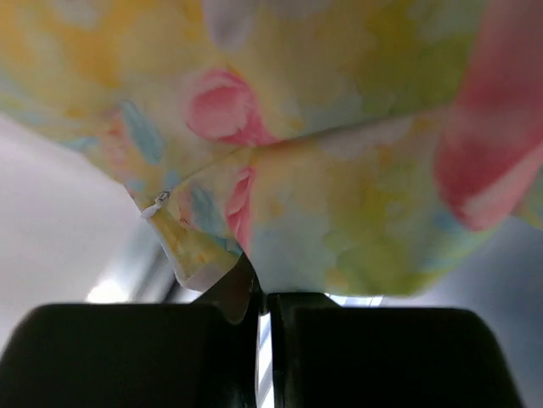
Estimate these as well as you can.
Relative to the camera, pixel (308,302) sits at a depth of 3.2in.
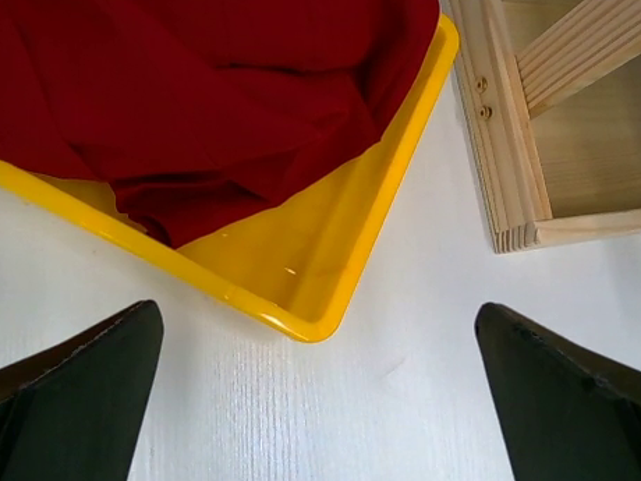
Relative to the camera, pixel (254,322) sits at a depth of 13.9in.
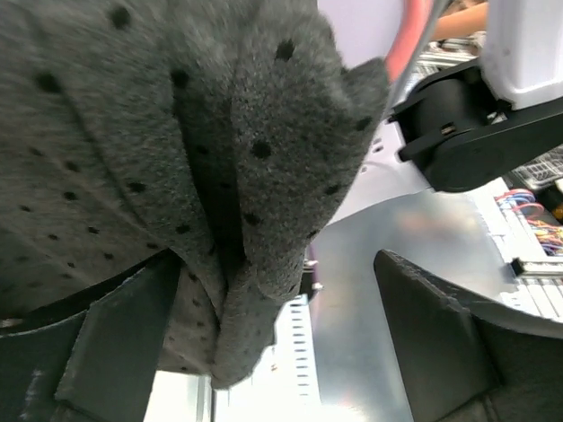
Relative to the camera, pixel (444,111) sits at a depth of 10.9in.
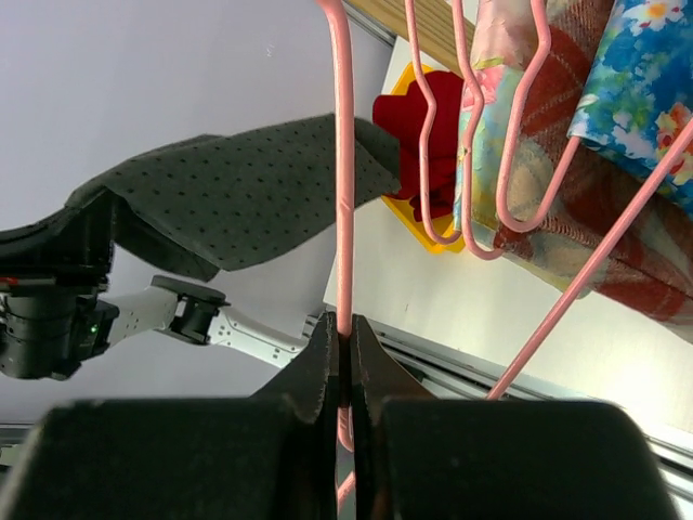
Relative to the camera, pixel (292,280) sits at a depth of 39.6in.
